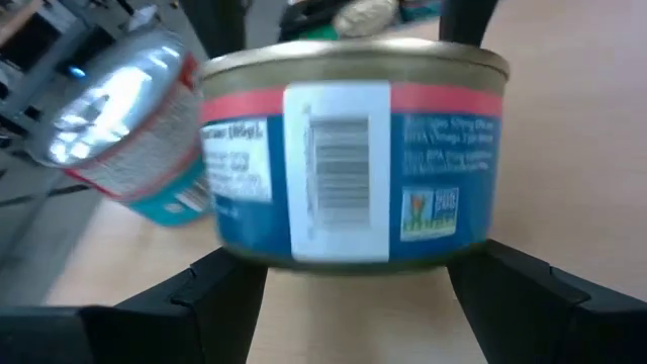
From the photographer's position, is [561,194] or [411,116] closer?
[411,116]

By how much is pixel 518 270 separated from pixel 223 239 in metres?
0.067

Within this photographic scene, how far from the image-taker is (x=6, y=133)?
2720mm

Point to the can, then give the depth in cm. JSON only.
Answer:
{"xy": [349, 167], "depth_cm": 6.3}

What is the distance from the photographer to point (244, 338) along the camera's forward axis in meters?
0.083

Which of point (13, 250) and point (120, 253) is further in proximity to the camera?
point (13, 250)

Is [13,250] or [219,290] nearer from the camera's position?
[219,290]

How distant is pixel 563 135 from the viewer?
0.402 ft

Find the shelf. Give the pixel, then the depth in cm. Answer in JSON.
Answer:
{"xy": [566, 121], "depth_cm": 12.5}

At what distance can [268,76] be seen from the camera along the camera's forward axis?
0.063 meters

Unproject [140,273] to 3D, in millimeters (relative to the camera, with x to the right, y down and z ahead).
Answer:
(-104, 49, 180)

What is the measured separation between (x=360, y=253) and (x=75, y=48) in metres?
3.352

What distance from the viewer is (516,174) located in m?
0.123

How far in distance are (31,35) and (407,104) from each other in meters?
3.712

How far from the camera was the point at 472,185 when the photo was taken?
7.0 cm

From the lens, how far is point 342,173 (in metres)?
0.063

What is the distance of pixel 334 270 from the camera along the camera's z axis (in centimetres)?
6.7

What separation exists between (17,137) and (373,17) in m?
3.595

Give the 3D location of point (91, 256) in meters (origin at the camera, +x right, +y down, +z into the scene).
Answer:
(-0.149, 0.045, 0.205)
